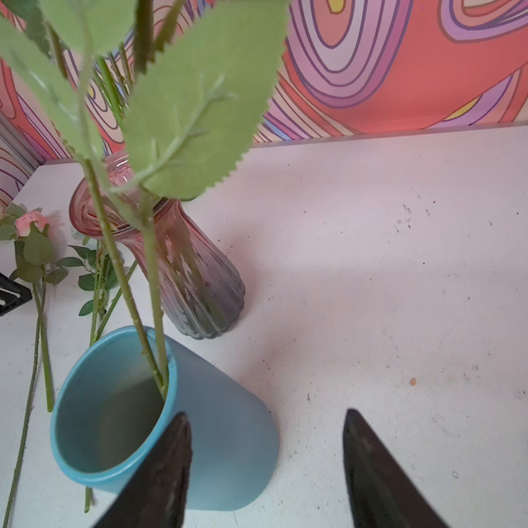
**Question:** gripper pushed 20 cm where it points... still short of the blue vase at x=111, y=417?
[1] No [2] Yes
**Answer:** 1

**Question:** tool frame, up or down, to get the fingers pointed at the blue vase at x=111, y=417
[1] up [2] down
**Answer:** 2

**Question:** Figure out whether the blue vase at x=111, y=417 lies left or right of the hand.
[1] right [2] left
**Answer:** 2

